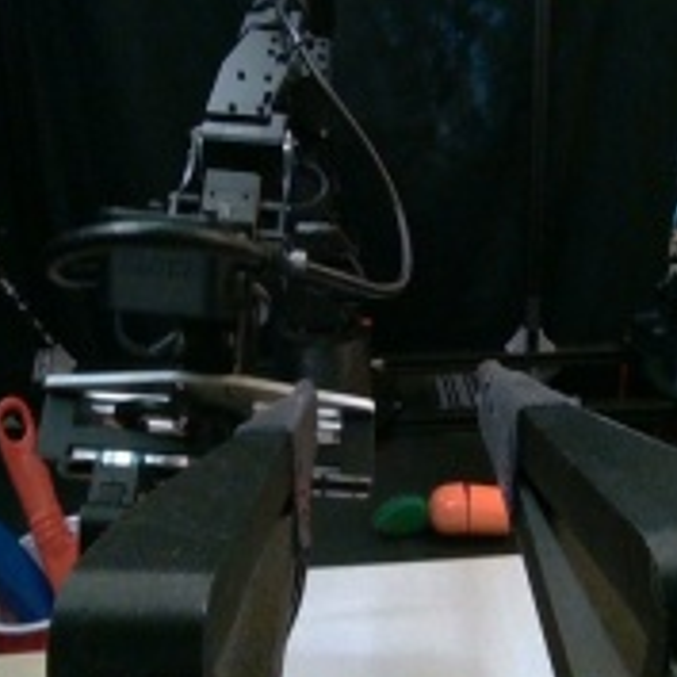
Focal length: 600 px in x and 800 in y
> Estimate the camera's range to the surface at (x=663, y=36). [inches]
Maybe 30.5 in.
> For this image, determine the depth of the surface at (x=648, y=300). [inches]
Close to 33.5 in.
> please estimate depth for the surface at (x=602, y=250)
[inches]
33.2 in, roughly.
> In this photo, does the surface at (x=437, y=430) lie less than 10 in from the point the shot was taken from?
no
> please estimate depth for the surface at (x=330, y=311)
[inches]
Maybe 27.3 in.
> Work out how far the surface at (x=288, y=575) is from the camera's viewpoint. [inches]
About 4.8 in.
